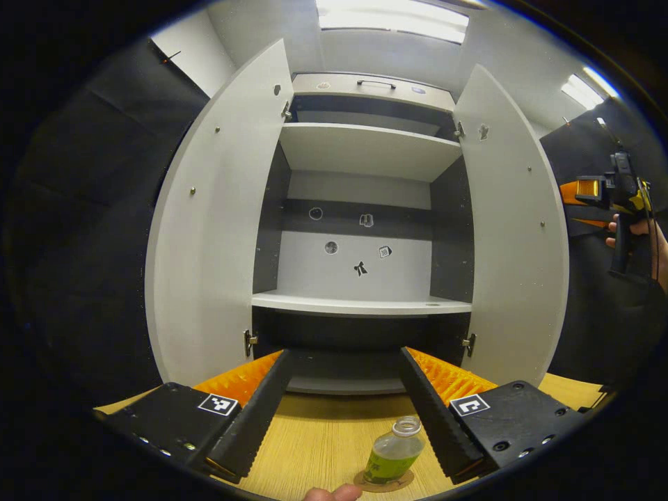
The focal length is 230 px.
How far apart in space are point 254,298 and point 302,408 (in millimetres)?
352

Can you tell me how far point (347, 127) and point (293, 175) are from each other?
0.274 m

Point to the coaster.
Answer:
[399,481]

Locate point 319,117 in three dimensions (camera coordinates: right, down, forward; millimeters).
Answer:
(-53, -456, 571)

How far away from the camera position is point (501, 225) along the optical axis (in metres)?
0.325

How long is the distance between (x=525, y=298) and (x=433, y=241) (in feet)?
1.371

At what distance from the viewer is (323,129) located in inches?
17.78

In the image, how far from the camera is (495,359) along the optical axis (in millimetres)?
277

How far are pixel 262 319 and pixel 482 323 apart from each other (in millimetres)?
459

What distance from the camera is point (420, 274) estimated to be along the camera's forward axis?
664 millimetres

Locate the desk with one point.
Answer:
(319, 445)

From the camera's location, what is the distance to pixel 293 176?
66.5 centimetres

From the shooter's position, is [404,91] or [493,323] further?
[404,91]

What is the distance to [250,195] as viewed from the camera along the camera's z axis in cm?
33.8

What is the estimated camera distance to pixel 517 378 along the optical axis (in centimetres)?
20.6

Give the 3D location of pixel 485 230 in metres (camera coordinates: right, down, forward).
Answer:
(0.303, -0.048, 0.378)

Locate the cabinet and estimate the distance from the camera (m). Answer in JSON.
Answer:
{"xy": [362, 208], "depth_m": 0.665}

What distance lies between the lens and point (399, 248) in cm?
66.3

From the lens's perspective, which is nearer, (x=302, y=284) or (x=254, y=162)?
(x=254, y=162)

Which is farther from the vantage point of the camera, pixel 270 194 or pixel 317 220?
pixel 317 220
